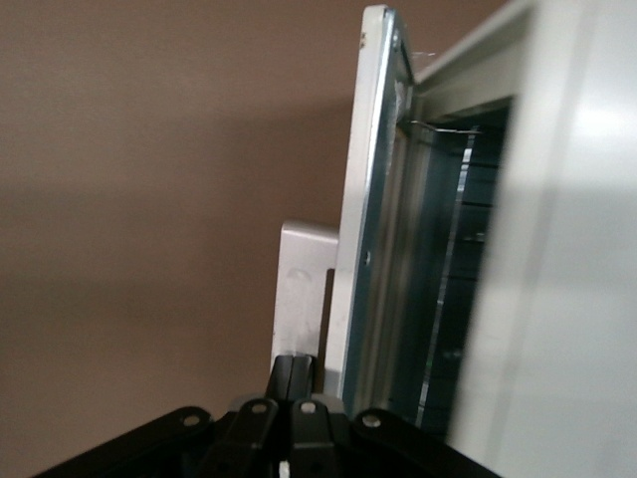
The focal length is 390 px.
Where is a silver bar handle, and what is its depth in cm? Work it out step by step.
Position in the image: (300, 289)
Edges: (276, 292), (324, 296)
Size in the image = √((324 - 276)² + (296 - 292)²) = 48 px
Physical size ≈ 2.2 cm
Depth = focal length · physical size / size in the image = 390 · 2.2 / 48 = 17.9 cm
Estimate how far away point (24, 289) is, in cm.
32.2
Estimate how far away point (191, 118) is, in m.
0.298
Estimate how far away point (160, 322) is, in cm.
33.4
